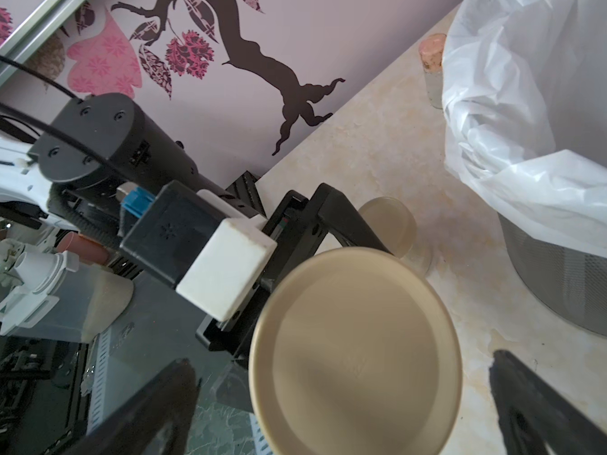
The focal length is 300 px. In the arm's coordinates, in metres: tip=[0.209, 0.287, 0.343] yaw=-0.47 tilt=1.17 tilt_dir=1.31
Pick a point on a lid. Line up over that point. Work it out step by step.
Lid: at (356, 361)
Where the gripper would land: (373, 384)
Error right in the image: about -0.005 m
Error up in the image: about 0.007 m
Image right, in the arm's axes = (cos(yaw), sin(yaw)) = (cos(-0.47), sin(-0.47)) = (0.892, -0.453)
Image up, in the arm's axes = (-sin(yaw), cos(yaw)) = (0.453, 0.892)
Move = error right * image right + error up * image up = -0.005 * (0.892, -0.453) + 0.007 * (0.453, 0.892) = (-0.001, 0.009) m
Target = tip + move = (0.209, 0.287) + (-0.001, 0.009) = (0.208, 0.296) m
Distance to move = sqrt((-0.001)^2 + 0.009^2) = 0.009 m
Lined up already (within 0.02 m)? 0.009 < 0.02, so yes
